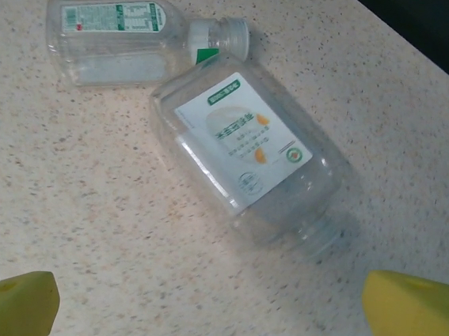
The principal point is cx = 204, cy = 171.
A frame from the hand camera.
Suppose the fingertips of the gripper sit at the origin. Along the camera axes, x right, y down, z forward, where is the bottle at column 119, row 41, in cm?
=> (-6.6, -13.3, 14.1)
